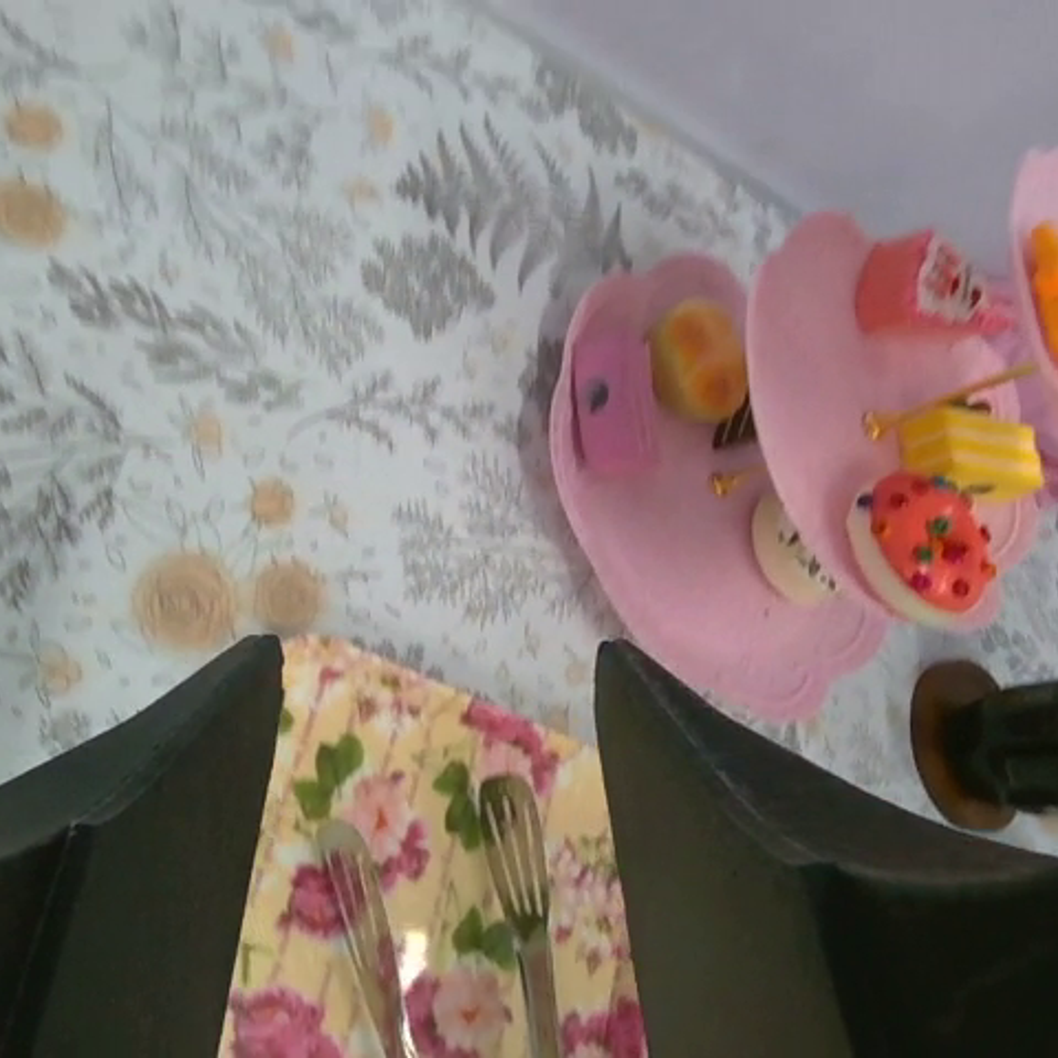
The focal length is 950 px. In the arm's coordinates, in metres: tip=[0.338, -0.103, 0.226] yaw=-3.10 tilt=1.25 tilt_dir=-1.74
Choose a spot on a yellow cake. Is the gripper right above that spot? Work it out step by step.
Yellow cake: pixel (959, 446)
Where the gripper would land: (106, 761)
Offset right in the picture ≈ 0.331 m
Offset up in the picture ≈ 0.146 m
Picture right, in the arm's axes = (cos(yaw), sin(yaw)) = (cos(-3.10), sin(-3.10)) = (-0.999, -0.042)
Picture up, in the arm's axes = (-sin(yaw), cos(yaw)) = (0.042, -0.999)
Move = offset right × picture right + offset up × picture up = 0.331 × (-0.999, -0.042) + 0.146 × (0.042, -0.999) = (-0.325, -0.160) m
New position = tip + move = (0.338, -0.103) + (-0.325, -0.160) = (0.013, -0.263) m
Distance to move = √((-0.325)² + (-0.160)²) = 0.362 m
Lined up (within 0.02 m)? 0.362 ≥ 0.02, so no
